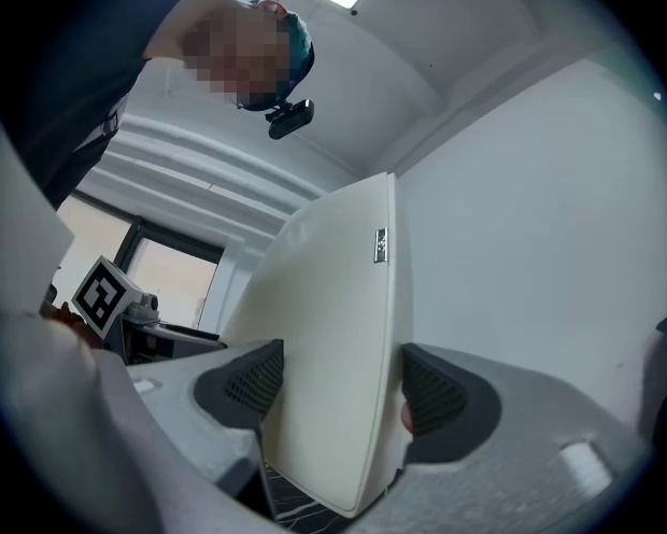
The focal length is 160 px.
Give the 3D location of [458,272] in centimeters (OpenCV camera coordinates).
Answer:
(54.2, 2.7, 59.8)

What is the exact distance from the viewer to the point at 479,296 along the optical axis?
492 mm

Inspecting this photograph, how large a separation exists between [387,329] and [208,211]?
140.9 cm

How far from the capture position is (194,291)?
1.05m

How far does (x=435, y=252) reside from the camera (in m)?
0.74

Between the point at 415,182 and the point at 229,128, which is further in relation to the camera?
the point at 229,128

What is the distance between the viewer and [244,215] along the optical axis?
1.16m

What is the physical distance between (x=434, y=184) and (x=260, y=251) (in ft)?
4.20

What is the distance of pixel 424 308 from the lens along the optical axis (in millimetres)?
707

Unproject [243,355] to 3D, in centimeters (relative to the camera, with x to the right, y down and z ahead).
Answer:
(-4.2, 4.1, 6.5)

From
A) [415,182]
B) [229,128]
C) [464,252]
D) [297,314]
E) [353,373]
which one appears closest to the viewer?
[353,373]

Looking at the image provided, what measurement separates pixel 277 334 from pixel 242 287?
3.575 feet

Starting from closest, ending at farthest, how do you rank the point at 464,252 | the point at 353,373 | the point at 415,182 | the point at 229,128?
the point at 353,373 < the point at 464,252 < the point at 415,182 < the point at 229,128

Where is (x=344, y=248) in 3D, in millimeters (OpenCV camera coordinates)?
(9, -14, 121)

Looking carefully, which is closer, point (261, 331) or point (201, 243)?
point (261, 331)

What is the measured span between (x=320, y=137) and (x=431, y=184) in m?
1.46

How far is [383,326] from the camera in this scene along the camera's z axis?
7.9 cm

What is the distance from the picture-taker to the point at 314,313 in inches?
4.20

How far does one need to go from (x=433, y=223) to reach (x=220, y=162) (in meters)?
1.30

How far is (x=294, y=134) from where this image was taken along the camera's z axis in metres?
1.58

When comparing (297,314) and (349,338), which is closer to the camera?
(349,338)

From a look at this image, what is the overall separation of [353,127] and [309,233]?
202.7cm

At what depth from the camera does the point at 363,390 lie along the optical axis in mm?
65
